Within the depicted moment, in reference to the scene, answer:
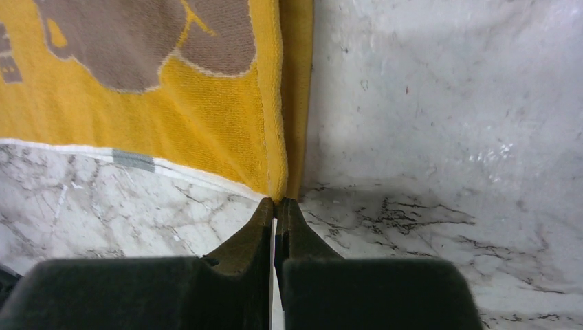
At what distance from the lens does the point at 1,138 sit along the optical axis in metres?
0.308

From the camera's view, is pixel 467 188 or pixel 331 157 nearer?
pixel 467 188

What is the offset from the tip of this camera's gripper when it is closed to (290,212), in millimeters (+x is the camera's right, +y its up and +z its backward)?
(6, 0, 31)

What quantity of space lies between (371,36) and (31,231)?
0.455 metres

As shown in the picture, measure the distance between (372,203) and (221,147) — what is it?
9.1 cm

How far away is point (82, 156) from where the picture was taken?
25.9 cm

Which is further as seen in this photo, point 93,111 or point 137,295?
point 93,111

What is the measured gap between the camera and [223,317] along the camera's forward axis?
0.141 feet

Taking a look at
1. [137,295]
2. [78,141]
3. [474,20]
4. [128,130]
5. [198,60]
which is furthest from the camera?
[78,141]

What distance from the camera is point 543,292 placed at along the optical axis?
12.4cm

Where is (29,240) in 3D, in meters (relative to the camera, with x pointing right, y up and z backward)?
(-0.340, -0.095, -0.379)

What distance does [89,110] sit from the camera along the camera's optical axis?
22.5 cm

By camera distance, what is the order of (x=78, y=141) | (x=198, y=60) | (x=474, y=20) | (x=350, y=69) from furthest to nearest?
(x=78, y=141) > (x=198, y=60) > (x=350, y=69) > (x=474, y=20)

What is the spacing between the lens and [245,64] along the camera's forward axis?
15.3cm

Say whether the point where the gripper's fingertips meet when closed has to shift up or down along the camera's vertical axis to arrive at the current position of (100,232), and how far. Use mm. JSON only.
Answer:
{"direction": "down", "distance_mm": 44}

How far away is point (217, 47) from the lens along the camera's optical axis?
0.158 m

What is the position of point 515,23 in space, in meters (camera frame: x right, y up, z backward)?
(0.078, 0.050, -0.103)

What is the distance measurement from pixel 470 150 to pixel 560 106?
0.103 ft

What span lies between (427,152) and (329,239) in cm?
7.1

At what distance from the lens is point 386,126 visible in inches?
5.26

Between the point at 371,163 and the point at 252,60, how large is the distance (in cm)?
7.8

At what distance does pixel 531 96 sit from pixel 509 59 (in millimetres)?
16

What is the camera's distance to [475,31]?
10.9 centimetres

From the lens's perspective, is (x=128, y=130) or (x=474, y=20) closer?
(x=474, y=20)

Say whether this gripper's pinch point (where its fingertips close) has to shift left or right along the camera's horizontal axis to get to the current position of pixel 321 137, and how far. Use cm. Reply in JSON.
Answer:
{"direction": "right", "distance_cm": 2.1}

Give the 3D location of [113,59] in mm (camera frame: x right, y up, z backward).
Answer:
(-119, 71, -195)

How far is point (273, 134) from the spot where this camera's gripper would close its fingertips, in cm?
3.5
